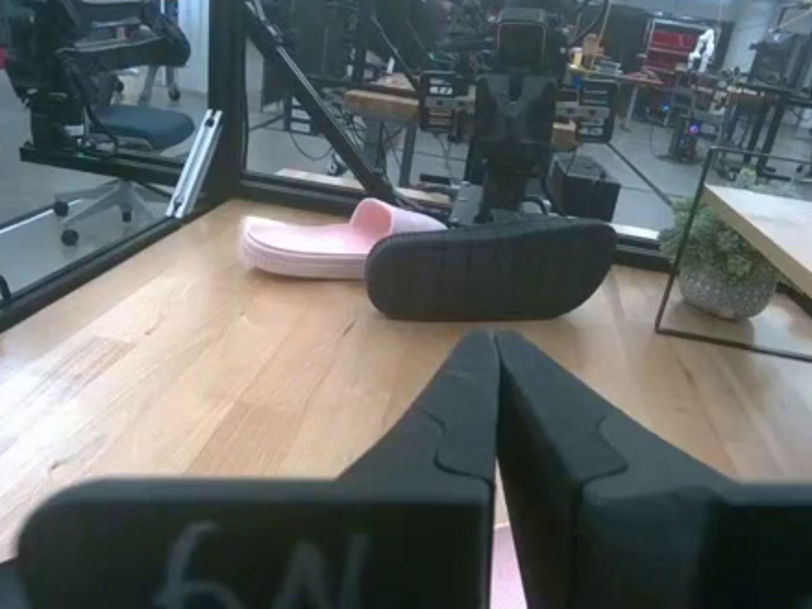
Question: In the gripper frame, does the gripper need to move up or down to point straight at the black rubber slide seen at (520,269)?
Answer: Down.

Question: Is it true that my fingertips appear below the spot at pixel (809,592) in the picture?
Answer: No.

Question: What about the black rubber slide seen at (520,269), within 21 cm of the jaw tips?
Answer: No.

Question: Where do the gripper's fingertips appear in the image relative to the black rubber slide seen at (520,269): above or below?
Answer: Below.

